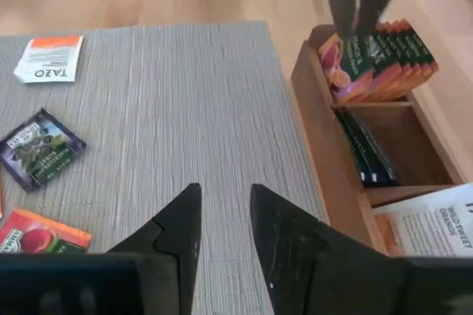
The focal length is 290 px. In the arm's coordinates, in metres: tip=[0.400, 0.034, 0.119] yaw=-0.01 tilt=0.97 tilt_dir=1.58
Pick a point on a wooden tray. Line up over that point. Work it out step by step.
Wooden tray: pixel (395, 119)
Where the gripper would land: (218, 276)
Offset right in the picture ≈ 0.157 m
Offset up in the picture ≈ 0.121 m
Picture right, in the arm's axes = (cos(yaw), sin(yaw)) = (cos(-0.01), sin(-0.01)) = (1.000, -0.010)
Picture up, in the arm's axes = (-sin(yaw), cos(yaw)) = (0.010, 1.000)
Move = offset right · picture right + offset up · picture up = 0.157 · (1.000, -0.010) + 0.121 · (0.010, 1.000) = (0.158, 0.119) m
Target = tip + move = (0.400, 0.034) + (0.158, 0.119) = (0.558, 0.153) m
Length of the move = √(0.158² + 0.119²) = 0.198 m
Lined up before moving (within 0.02 m)? 0.198 ≥ 0.02, so no
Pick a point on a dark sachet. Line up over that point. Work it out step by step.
Dark sachet: pixel (40, 147)
Where the gripper would land: (218, 276)
Offset right in the picture ≈ -0.161 m
Offset up in the picture ≈ 0.111 m
Picture right, in the arm's axes = (cos(yaw), sin(yaw)) = (cos(-0.01), sin(-0.01)) = (1.000, -0.010)
Picture up, in the arm's axes = (-sin(yaw), cos(yaw)) = (0.010, 1.000)
Move = offset right · picture right + offset up · picture up = -0.161 · (1.000, -0.010) + 0.111 · (0.010, 1.000) = (-0.160, 0.113) m
Target = tip + move = (0.400, 0.034) + (-0.160, 0.113) = (0.240, 0.147) m
Length of the move = √((-0.160)² + 0.113²) = 0.196 m
Lined up before moving (within 0.02 m)? 0.196 ≥ 0.02, so no
